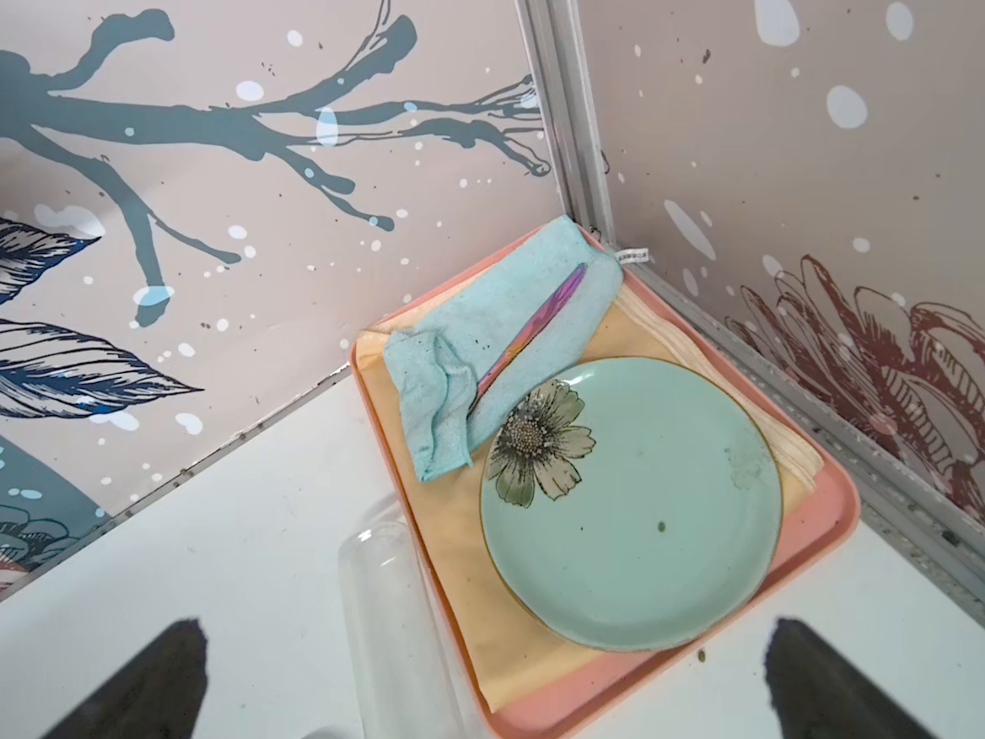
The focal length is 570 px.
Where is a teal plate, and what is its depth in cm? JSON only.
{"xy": [632, 483], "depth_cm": 39.8}
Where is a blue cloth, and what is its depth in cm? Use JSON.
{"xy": [441, 357], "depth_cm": 51.1}
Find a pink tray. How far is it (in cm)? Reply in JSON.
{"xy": [537, 722], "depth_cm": 33.3}
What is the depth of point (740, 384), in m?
0.426
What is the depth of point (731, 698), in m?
0.317
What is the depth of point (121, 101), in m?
0.409
